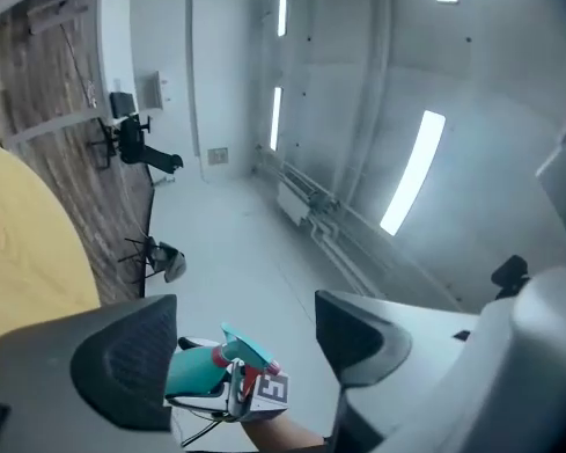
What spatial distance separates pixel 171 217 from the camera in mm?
3504

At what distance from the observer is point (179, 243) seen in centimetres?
303.6

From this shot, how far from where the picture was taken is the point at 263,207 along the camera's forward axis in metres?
4.249

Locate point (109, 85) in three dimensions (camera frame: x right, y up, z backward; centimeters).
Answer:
(-79.3, 65.8, -41.1)

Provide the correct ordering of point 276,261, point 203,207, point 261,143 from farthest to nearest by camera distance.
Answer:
point 261,143, point 203,207, point 276,261

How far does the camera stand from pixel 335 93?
8.683 ft

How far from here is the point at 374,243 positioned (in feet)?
9.870

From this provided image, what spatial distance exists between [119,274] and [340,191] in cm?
378.0

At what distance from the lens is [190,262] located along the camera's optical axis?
9.182 ft

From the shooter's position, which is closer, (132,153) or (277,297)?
(132,153)

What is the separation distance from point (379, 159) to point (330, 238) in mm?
1475

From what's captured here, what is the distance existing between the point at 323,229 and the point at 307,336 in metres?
1.654

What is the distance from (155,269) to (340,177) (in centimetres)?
334.2

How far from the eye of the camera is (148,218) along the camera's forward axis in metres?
3.329

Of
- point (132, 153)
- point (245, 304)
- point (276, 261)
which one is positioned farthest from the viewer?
point (276, 261)

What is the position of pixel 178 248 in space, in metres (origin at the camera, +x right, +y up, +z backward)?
(-1.952, -0.460, -2.953)

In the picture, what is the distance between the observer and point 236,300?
250.3 centimetres

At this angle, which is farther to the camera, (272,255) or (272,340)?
(272,255)

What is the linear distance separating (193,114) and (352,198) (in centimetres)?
414.1

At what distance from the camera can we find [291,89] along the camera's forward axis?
10.268ft

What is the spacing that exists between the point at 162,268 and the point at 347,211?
328.8cm

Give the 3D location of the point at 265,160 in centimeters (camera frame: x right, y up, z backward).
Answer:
(-47.1, 191.5, -482.3)
